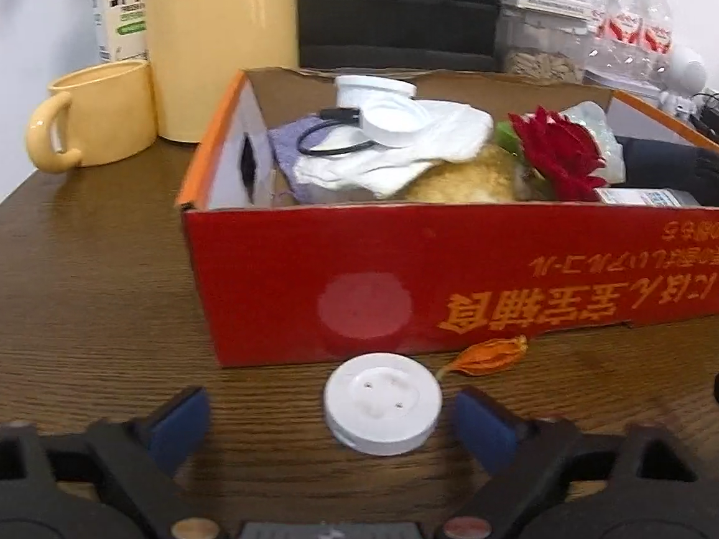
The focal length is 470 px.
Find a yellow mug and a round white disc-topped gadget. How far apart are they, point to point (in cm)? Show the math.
Yellow mug: at (102, 110), depth ≈ 33.4 cm
Round white disc-topped gadget: at (382, 399), depth ≈ 15.5 cm
Offset in the image plane ≈ 27.7 cm
Depth offset = 33.4 − 15.5 = 17.9 cm
Total distance = √(offset in the image plane² + depth offset²) = √(27.7² + 17.9²) = 33.0 cm
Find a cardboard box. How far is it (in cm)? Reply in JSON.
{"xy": [313, 281], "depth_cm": 15.2}
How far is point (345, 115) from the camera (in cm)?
22.6
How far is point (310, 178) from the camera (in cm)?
20.2
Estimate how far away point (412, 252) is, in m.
0.147
